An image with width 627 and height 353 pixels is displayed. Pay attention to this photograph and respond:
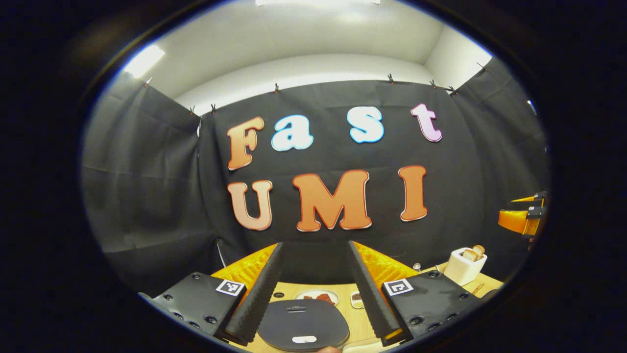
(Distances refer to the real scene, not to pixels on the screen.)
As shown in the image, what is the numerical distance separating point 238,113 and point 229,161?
42.6cm

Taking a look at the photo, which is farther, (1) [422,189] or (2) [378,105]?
(2) [378,105]

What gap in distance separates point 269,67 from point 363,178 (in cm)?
162.6

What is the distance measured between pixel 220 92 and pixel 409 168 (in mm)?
1861

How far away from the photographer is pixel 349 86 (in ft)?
2.693

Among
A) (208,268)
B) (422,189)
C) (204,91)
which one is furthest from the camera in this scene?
(204,91)

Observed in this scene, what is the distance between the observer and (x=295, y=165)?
80.6 centimetres

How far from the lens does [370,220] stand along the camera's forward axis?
65.6cm

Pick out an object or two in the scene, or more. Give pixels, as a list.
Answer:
- counter [360, 328]

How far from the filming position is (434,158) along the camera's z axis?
600mm

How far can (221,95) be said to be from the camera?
1.208m

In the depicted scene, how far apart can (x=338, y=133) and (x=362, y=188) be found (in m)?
0.340

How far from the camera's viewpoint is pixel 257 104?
95.2 centimetres

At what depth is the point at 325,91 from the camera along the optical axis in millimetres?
855

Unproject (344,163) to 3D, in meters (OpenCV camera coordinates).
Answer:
(0.144, -0.081, 0.737)

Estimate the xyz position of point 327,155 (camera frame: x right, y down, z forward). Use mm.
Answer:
(64, -128, 769)

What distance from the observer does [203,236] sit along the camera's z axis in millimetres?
779

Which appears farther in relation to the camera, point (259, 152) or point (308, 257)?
point (259, 152)
